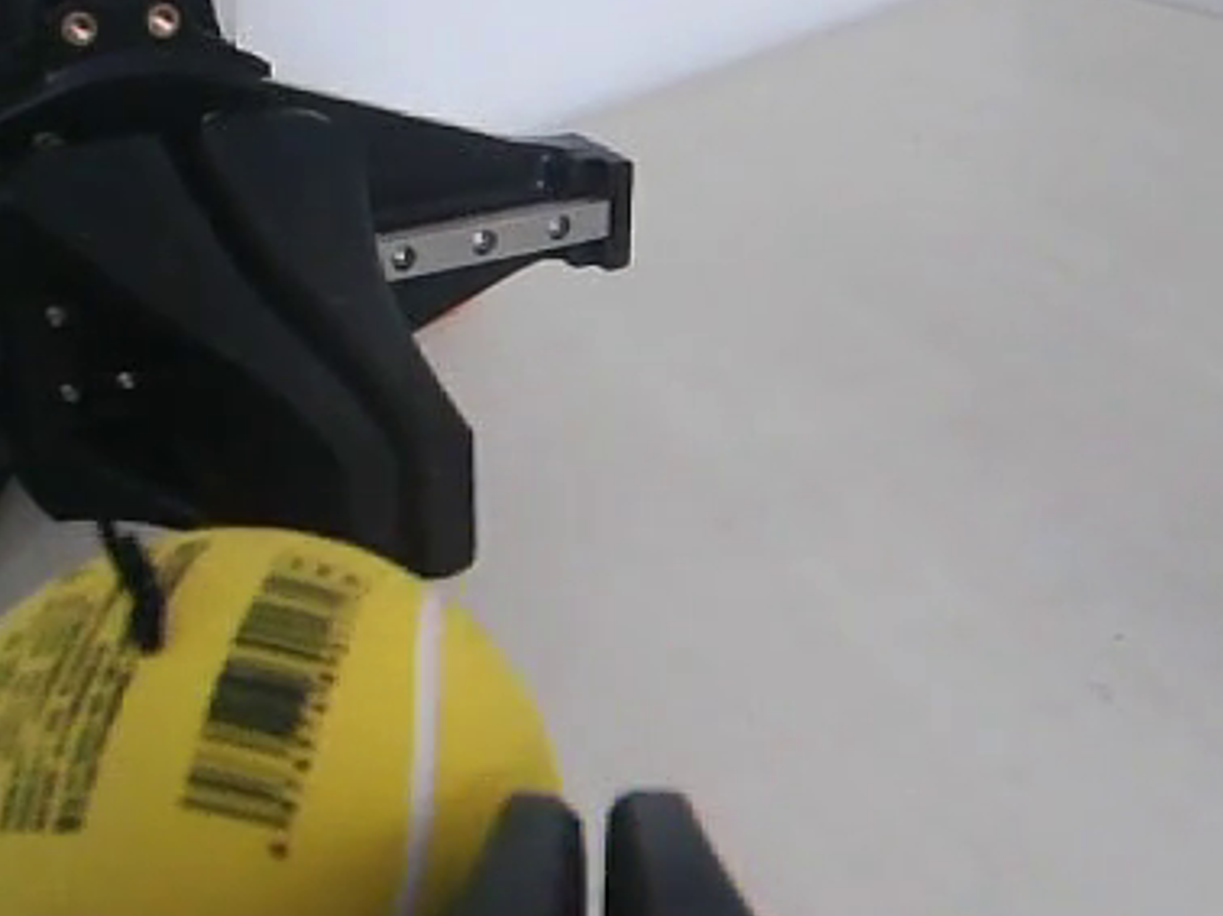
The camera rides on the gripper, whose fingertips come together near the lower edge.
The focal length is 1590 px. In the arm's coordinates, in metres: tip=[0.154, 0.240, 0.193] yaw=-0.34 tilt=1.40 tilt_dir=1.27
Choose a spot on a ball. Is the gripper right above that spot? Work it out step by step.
Ball: at (195, 852)
Going straight down, the gripper lands: below the picture
Offset right in the picture: about -0.025 m
Offset up in the picture: about -0.009 m (measured in the arm's xy plane; from this camera angle, the point appears above the landing spot)
Picture right, in the arm's axes = (cos(yaw), sin(yaw)) = (cos(-0.34), sin(-0.34)) = (0.943, -0.333)
Picture up, in the arm's axes = (-sin(yaw), cos(yaw)) = (0.333, 0.943)
Move = offset right * picture right + offset up * picture up = -0.025 * (0.943, -0.333) + (-0.009) * (0.333, 0.943) = (-0.027, 0.000) m
New position = tip + move = (0.154, 0.240) + (-0.027, 0.000) = (0.127, 0.240) m
Distance to move = sqrt((-0.027)^2 + 0.000^2) = 0.027 m
Lined up (within 0.02 m)? 0.027 >= 0.02, so no
